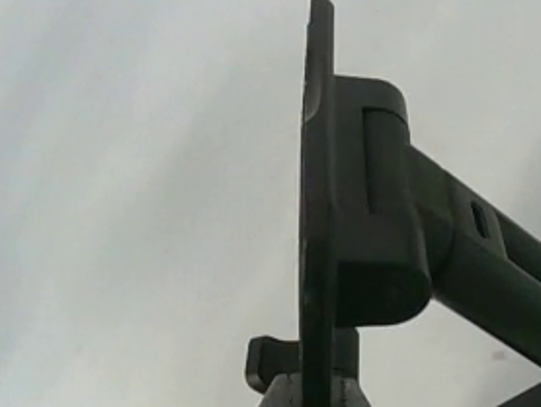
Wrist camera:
1. how far away is the spot at (16, 110) from the camera in this shot
(Unit: centimetres) Tell me briefly.
Its depth is about 60.2 centimetres.
2. What's the camera's distance to the spot at (266, 179) (centimetres)? Tell me briefly.
It's about 40.3 centimetres away.
3. So is the spot at (110, 261) further from the camera than 72 centimetres, would you say? Return a boolean.
False
4. i need the depth for the spot at (188, 359)
(Unit: centimetres) Tell me briefly.
Somewhere near 39.6 centimetres.
5. Need the closer of the spot at (518, 167) and the spot at (180, 2) to the camera. Tell me briefly.
The spot at (518, 167).
